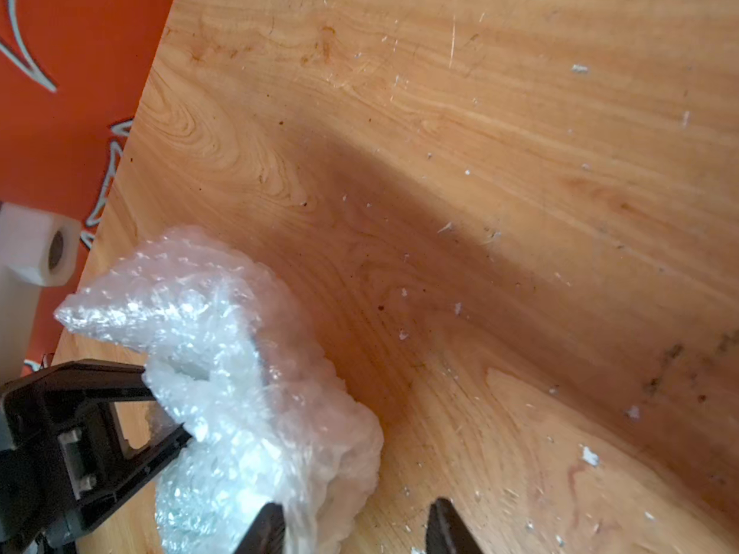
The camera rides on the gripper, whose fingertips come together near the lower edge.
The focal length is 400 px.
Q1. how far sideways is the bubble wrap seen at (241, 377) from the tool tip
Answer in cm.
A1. left by 4.0

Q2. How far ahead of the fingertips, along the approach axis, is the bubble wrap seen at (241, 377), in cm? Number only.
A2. 4.6

